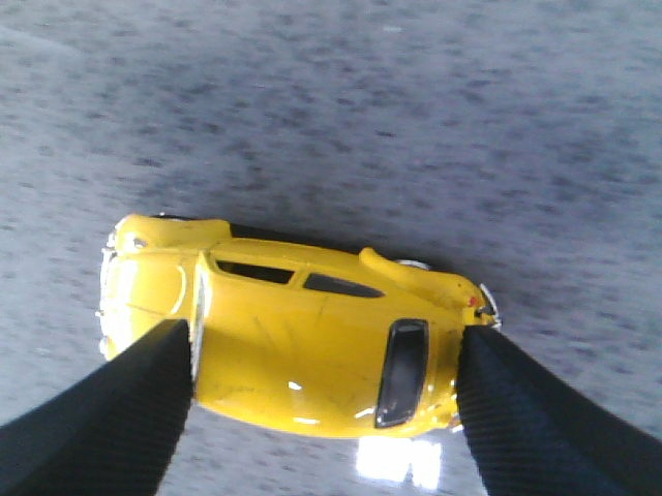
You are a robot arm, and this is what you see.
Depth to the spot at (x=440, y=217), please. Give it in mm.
141 millimeters
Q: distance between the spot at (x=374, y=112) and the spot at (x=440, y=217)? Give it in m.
0.034 meters
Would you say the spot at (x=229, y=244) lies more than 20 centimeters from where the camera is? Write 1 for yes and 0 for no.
0
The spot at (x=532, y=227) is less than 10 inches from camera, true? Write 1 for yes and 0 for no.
1
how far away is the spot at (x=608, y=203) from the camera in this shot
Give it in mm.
132 millimeters
